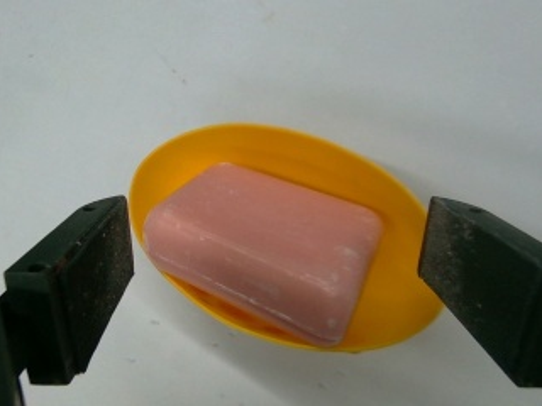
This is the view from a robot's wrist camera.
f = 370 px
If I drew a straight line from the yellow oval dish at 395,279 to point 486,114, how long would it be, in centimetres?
Around 11.1 cm.
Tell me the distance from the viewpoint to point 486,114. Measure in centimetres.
Around 19.1 cm.
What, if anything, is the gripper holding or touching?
The gripper's jaws are on either side of the yellow dish, but it is not clear whether they are touching it.
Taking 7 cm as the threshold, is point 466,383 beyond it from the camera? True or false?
True.
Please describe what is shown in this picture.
A pink bar of soap rests in a yellow oval dish on a whitish surface, with a dark gripper jaw visible on either side.
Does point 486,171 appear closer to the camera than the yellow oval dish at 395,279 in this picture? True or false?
False.
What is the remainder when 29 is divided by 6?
The remainder is 5.
